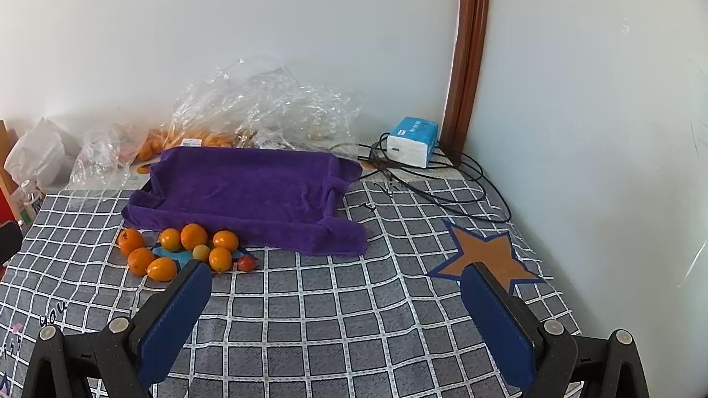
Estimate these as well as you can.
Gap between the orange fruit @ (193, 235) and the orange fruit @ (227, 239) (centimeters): 1.3
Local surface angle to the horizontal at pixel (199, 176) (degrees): 3
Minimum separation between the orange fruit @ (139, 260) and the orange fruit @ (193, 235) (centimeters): 4.4
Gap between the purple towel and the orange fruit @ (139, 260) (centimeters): 5.7
